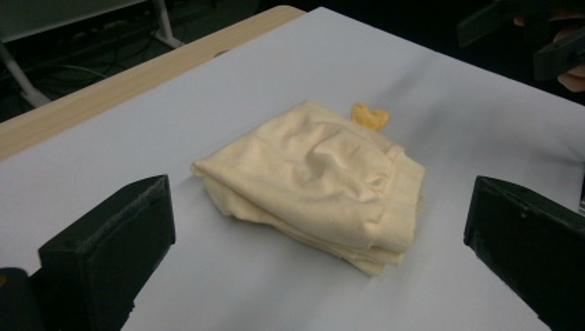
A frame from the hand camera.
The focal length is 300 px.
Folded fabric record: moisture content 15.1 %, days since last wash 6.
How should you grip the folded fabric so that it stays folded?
Pinch all the layers together gently.
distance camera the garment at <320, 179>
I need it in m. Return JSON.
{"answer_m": 0.257}
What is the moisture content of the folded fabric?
The folded fabric's moisture content is 15.1 %.
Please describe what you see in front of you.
A cream-coloured piece of fabric lies folded on a white tabletop, with a small yellow-orange object just behind it. Two dark gripper fingers reach in from the left and right edges. The table has a light wooden strip along one side, and the background is dark.
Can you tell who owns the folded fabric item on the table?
No, I can't tell who owns it from a photo.
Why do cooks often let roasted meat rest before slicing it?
Resting helps the meat hold on to more of its juices when it is cut.
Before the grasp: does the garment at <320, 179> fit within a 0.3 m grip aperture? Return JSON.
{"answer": true}
